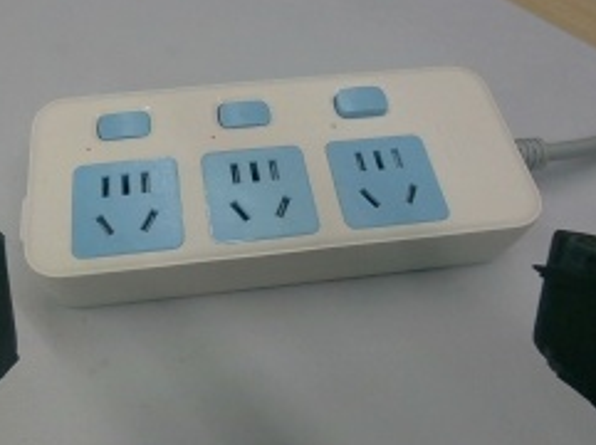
the power strip at column 265, row 184 maximum length: 16.5 cm
object width the power strip at column 265, row 184: 7.4 cm
the power strip at column 265, row 184 depth from viewpoint: 17.4 cm
